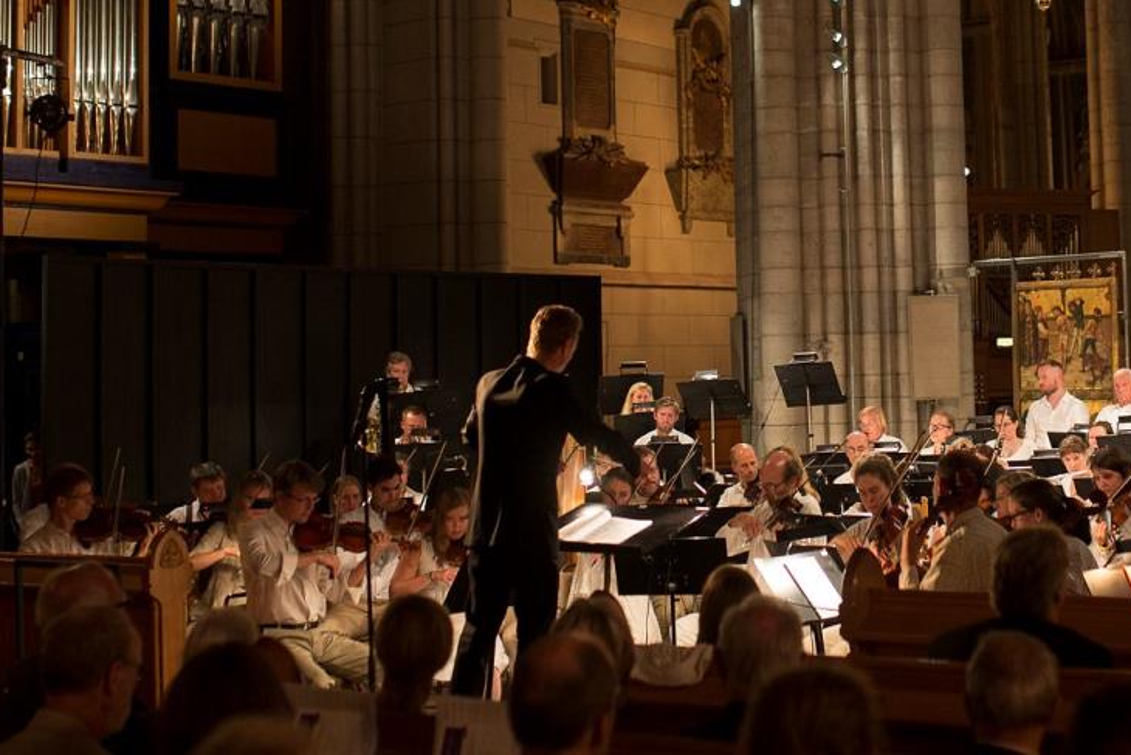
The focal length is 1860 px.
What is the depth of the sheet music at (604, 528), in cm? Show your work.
Endpoints: (561, 527), (646, 529)
Real span ≈ 30.4 cm
Span in pixels = √((646 − 561)² + (529 − 527)²) = 85 px
Distance = focal length × real span / span in pixels = 1860 × 30.4 / 85 = 665.2 cm
